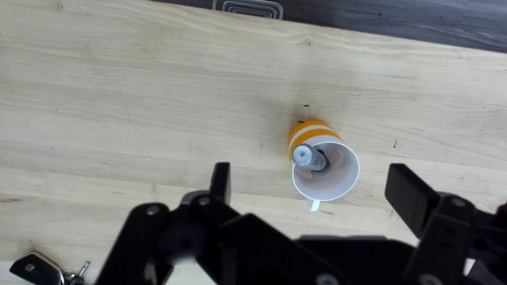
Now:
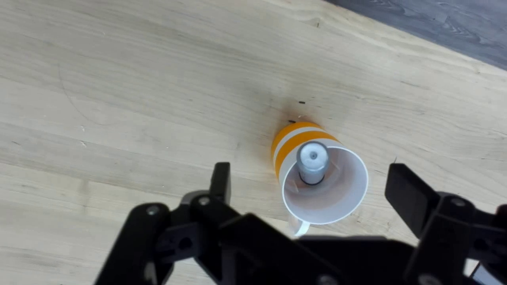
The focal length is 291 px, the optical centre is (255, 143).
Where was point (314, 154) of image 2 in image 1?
[302, 153]
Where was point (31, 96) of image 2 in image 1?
[111, 130]
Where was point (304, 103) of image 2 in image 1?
[308, 105]
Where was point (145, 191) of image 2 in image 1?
[197, 188]
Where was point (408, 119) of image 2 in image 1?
[401, 106]
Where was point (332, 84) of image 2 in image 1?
[329, 87]
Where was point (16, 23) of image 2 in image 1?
[96, 83]
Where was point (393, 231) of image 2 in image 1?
hidden
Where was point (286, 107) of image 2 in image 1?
[294, 111]
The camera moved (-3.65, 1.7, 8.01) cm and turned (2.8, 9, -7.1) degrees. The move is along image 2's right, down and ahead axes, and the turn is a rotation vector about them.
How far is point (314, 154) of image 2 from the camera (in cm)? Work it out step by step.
Same point in image 1: (302, 153)
Lens distortion: small
Without the rotation = (302, 153) rotated by (-2.8, -9, 7.1) degrees = (254, 170)
Disparity in x = 254 - 314 = -60 px
Pixels from centre = 254 - 255 = -1 px
Depth = (focal length · move right - pixels from centre · move ahead) / disparity = (291 · (-3.65) - (-1) · 8.01) / (-60) = (-1062.15 - (-8.01)) / (-60) = -1054.14 / (-60) = 17.6 cm
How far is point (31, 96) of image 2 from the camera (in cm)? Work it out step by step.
Same point in image 1: (111, 130)
Lens distortion: small
Without the rotation = (111, 130) rotated by (-2.8, -9, 7.1) degrees = (52, 121)
Disparity in y = 121 - 96 = 25 px
Pixels from centre = 121 - 143 = -22 px
Depth = (focal length · move down - pixels from centre · move ahead) / disparity = (291 · 1.7 - (-22) · 8.01) / 25 = (494.7 - (-176.22)) / 25 = 670.92 / 25 = 26.8 cm
